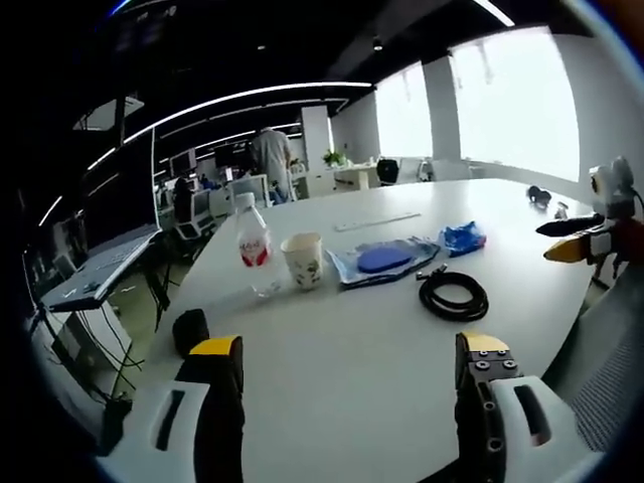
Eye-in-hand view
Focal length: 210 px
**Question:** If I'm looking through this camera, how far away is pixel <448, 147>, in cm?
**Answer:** 262.1 cm

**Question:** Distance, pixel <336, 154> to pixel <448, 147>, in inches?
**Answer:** 75.1 in

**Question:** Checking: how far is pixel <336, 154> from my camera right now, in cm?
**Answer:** 352.6 cm

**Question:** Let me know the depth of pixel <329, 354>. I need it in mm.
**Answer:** 231 mm

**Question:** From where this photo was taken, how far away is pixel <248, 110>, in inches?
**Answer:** 157.1 in

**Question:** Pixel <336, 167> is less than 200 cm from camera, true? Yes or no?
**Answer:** no

